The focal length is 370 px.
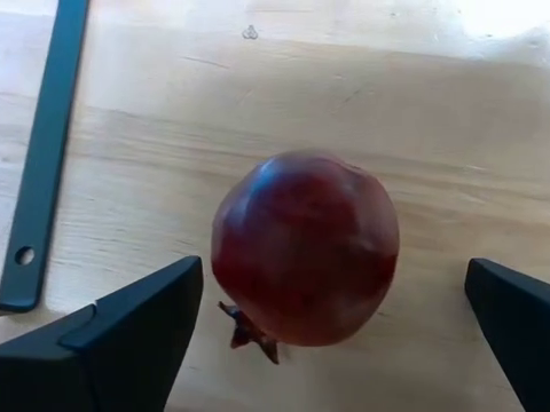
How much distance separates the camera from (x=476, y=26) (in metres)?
0.14

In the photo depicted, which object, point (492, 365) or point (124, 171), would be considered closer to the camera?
point (492, 365)

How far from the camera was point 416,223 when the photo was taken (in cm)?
11.7

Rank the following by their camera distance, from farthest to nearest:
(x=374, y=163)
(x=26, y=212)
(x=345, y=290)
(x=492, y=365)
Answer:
(x=26, y=212) > (x=374, y=163) > (x=492, y=365) > (x=345, y=290)

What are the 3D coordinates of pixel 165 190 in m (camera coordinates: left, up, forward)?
(0.040, 0.006, 0.140)

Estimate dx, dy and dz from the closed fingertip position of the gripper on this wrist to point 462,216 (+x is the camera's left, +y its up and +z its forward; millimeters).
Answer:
(-42, 17, 6)

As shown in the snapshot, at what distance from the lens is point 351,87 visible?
14.1 cm

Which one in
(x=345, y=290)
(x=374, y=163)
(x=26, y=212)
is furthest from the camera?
(x=26, y=212)

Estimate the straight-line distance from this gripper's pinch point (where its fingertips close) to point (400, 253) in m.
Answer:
0.02

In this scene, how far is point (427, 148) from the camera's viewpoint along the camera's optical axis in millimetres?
125

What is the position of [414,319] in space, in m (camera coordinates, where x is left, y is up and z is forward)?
(-0.041, -0.034, 0.107)

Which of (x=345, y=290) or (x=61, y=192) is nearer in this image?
(x=345, y=290)

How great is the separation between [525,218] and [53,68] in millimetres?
202

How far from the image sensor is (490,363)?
98 mm

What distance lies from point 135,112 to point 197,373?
10.5 cm

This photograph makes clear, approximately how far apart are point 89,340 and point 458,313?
95mm

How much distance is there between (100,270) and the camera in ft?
0.44

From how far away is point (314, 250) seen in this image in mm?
78

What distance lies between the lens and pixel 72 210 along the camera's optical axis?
0.14 m

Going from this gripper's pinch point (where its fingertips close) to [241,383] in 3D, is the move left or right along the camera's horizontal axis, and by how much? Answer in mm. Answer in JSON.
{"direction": "left", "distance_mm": 28}

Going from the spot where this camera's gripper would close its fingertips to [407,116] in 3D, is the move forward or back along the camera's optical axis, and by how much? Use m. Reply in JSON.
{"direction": "forward", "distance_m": 0.023}

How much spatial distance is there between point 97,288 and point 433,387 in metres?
0.11

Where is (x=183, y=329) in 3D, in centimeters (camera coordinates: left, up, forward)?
(2.2, -3.1, 9.4)

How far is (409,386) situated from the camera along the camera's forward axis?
101 mm

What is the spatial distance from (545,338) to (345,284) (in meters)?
0.04

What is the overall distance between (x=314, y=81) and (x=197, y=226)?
7.1 cm
